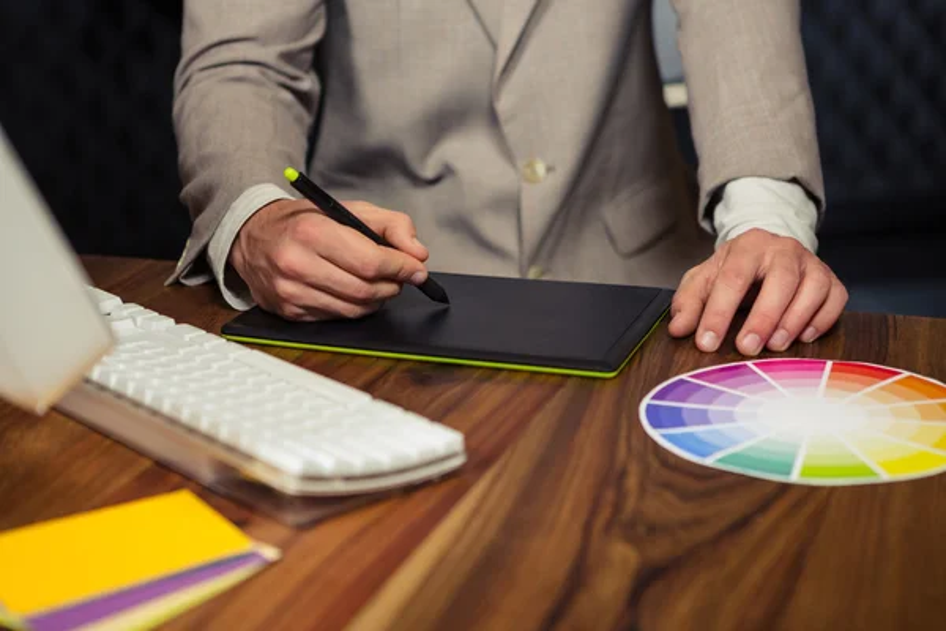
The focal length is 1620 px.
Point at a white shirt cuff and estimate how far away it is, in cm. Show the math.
Location: (227, 238)
Endpoints: (224, 298), (256, 185)
Apparent span = sqrt((256 - 224)**2 + (298 - 185)**2) = 117 px
Physical span ~ 8.0 cm
Depth = focal length * physical span / apparent span = 1620 * 8.0 / 117 = 110.8 cm
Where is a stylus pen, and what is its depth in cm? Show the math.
Location: (353, 223)
Endpoints: (286, 169), (448, 302)
Apparent span = sqrt((448 - 286)**2 + (302 - 169)**2) = 210 px
Physical span ~ 12.9 cm
Depth = focal length * physical span / apparent span = 1620 * 12.9 / 210 = 99.5 cm
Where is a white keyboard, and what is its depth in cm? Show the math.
Location: (249, 414)
Endpoints: (92, 369), (461, 464)
Apparent span = sqrt((461 - 92)**2 + (464 - 369)**2) = 381 px
Physical span ~ 19.2 cm
Depth = focal length * physical span / apparent span = 1620 * 19.2 / 381 = 81.6 cm
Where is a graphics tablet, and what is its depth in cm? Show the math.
Location: (484, 327)
Endpoints: (223, 333), (661, 317)
Apparent span = sqrt((661 - 223)**2 + (333 - 317)**2) = 438 px
Physical span ~ 26.4 cm
Depth = focal length * physical span / apparent span = 1620 * 26.4 / 438 = 97.6 cm
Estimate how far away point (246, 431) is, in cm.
78.4
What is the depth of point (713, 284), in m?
0.985
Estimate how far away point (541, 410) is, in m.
0.864
